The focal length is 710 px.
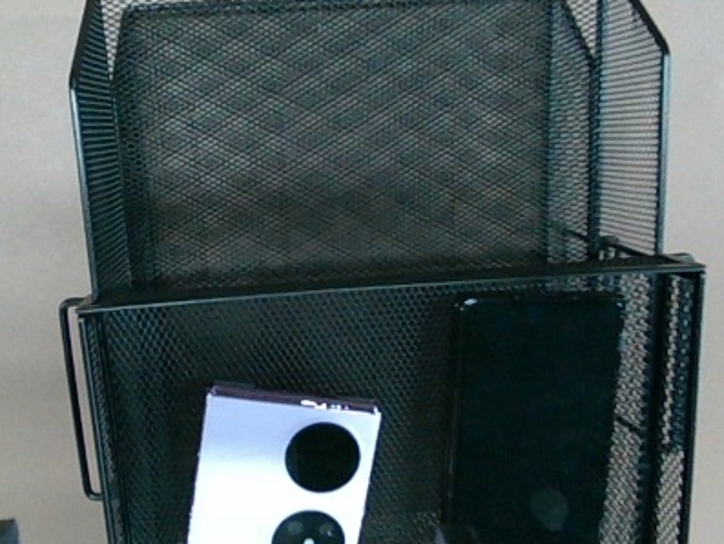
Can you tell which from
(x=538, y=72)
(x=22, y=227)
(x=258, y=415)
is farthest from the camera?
(x=538, y=72)

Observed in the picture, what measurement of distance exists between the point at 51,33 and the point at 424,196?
0.763 ft

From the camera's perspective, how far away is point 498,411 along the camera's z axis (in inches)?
12.23

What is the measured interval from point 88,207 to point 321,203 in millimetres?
167

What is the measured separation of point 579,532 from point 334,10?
296 millimetres

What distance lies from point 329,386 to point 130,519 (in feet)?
0.35

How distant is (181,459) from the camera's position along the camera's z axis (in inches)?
12.30

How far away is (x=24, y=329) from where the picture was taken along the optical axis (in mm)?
404

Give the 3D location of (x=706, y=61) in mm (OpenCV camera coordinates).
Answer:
(204, -125, 445)

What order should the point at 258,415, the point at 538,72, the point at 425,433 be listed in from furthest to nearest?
the point at 538,72 > the point at 425,433 > the point at 258,415

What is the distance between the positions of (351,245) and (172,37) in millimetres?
157

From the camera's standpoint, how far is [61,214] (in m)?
0.40

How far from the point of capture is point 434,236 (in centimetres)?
43.4

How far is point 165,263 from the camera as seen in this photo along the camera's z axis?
41.0cm

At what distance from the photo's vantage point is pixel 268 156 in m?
0.41

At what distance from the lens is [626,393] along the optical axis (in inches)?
13.43

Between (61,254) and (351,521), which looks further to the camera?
(61,254)

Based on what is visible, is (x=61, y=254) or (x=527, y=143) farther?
(x=527, y=143)

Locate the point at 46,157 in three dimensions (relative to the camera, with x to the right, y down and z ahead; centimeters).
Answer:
(-18.1, -6.6, 38.9)

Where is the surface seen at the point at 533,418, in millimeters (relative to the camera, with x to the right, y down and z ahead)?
(73, 63, 313)

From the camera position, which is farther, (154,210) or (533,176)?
(533,176)

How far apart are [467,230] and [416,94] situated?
8.7cm

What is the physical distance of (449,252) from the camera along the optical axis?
1.433 feet
